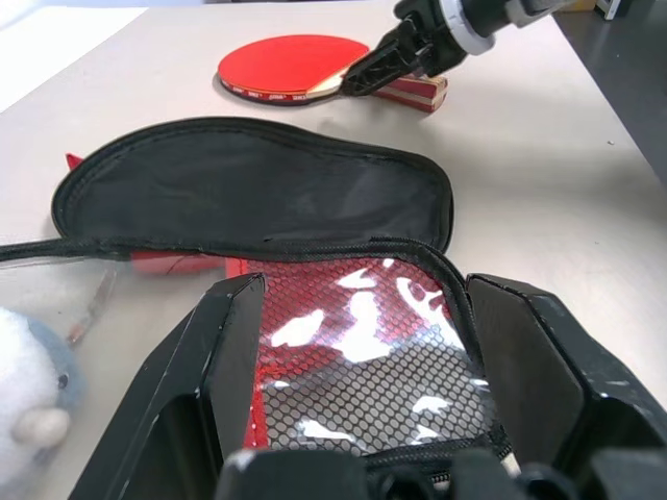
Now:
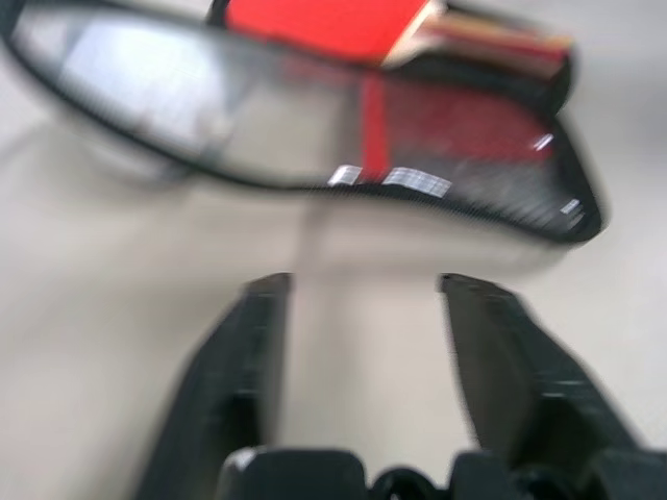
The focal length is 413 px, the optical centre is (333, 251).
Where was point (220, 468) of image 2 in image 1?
on the gripper
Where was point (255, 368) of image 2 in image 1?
on the gripper
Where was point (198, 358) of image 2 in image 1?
on the gripper
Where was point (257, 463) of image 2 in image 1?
on the gripper
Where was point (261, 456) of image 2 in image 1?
on the gripper
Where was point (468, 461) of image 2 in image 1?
on the gripper
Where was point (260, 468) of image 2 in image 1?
on the gripper
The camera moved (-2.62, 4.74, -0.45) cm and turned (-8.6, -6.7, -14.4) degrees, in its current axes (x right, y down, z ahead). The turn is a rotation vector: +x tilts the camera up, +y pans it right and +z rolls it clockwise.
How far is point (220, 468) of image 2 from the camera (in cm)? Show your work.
Match in image 1: it moves with the camera, so can't triangulate
Estimated depth ~ 6.7 cm
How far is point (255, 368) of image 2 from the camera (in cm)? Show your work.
Match in image 1: it moves with the camera, so can't triangulate
Estimated depth ~ 6.6 cm
